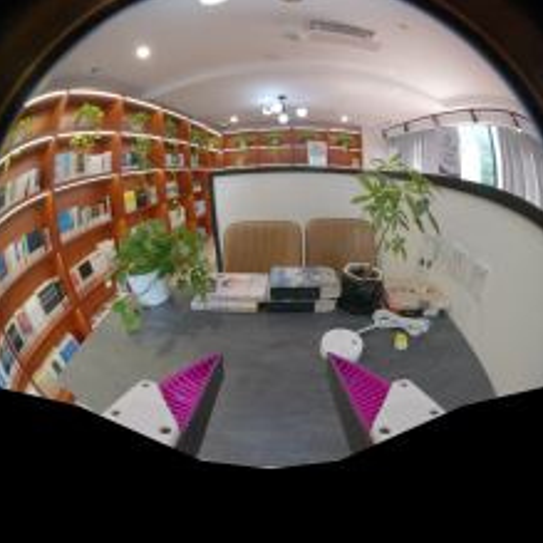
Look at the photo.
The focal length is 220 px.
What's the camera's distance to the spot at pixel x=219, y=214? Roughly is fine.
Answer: 165 centimetres
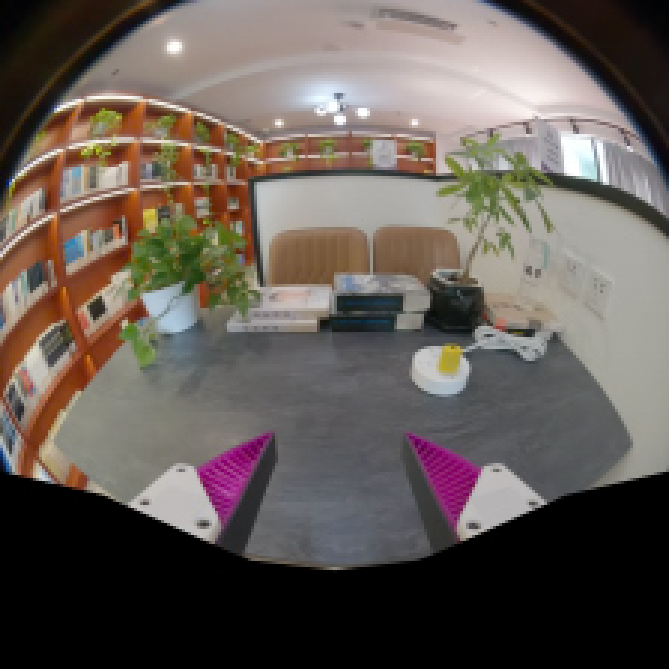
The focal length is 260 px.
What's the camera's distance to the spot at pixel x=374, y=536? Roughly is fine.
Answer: 20 centimetres
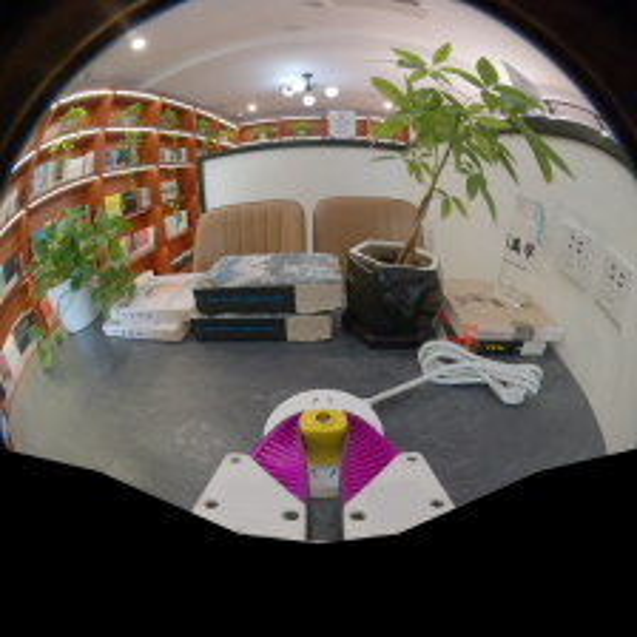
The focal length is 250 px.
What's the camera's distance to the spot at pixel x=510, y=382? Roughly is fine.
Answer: 21 centimetres
